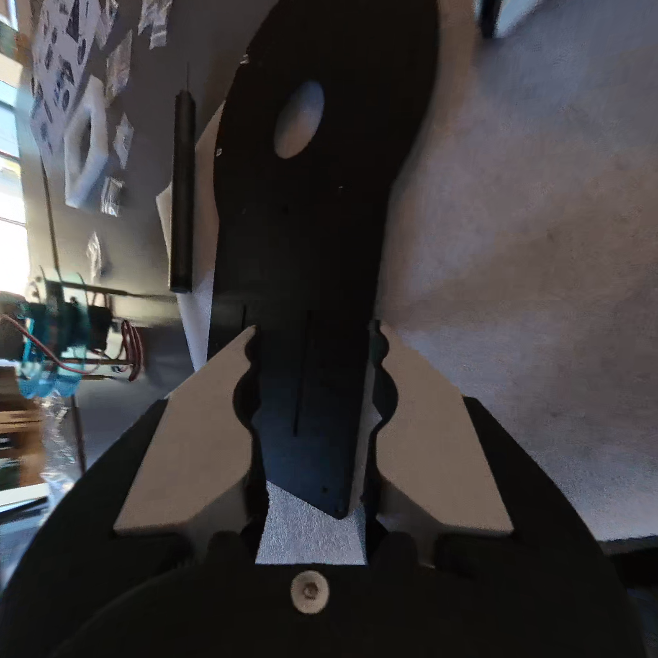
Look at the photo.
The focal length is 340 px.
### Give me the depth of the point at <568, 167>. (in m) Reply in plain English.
The point at <568, 167> has a depth from the camera of 0.121 metres.

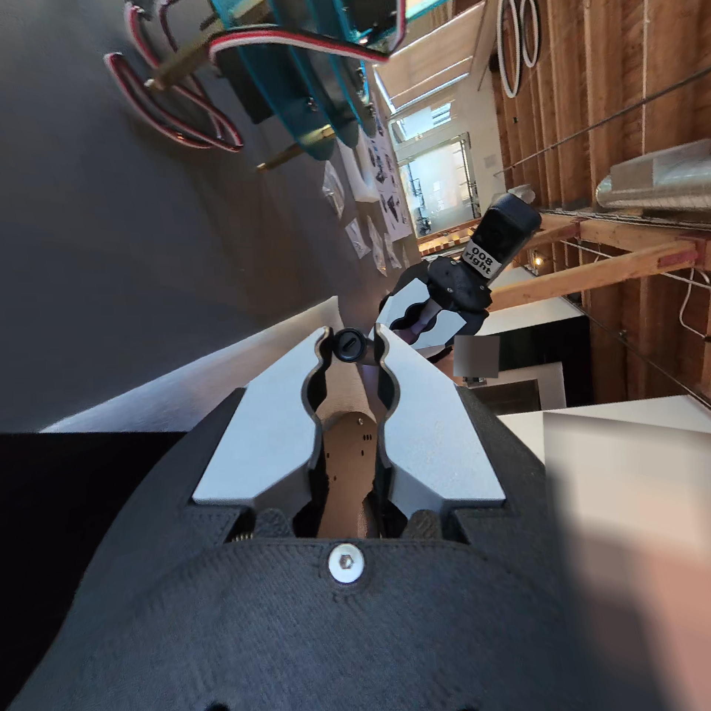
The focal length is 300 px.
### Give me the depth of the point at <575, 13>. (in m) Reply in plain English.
The point at <575, 13> has a depth from the camera of 4.111 metres.

